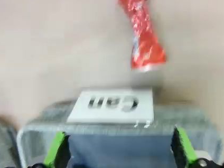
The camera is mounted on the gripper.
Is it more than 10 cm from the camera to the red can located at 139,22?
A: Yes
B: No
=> A: Yes
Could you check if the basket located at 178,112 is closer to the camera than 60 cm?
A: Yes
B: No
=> A: Yes
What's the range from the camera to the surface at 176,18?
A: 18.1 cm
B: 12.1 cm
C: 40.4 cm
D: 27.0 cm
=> D: 27.0 cm
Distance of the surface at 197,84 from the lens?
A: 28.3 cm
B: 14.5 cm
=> A: 28.3 cm
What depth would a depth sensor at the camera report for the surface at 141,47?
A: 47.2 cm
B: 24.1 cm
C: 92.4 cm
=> B: 24.1 cm
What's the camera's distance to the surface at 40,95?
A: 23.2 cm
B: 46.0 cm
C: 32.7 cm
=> C: 32.7 cm
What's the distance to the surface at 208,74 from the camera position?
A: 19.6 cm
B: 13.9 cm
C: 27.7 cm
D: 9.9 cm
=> C: 27.7 cm
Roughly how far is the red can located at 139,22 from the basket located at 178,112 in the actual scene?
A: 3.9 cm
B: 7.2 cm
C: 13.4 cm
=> C: 13.4 cm
